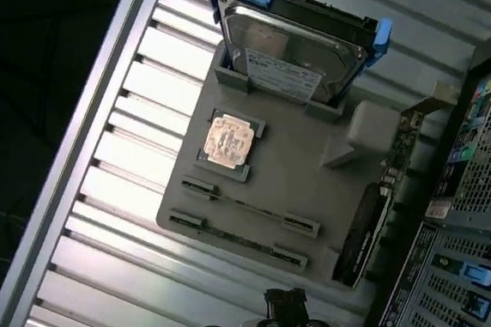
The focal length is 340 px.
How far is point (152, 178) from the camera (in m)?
0.353
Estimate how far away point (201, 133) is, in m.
0.347
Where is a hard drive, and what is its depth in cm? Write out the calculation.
Location: (300, 48)
Endpoints: (216, 19), (365, 67)
Apparent size = √((365 − 216)² + (67 − 19)²) = 157 px
Real size ≈ 10.6 cm
Distance = focal length × real size ÷ apparent size = 340 × 10.6 ÷ 157 = 23.0 cm
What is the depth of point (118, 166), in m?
0.353
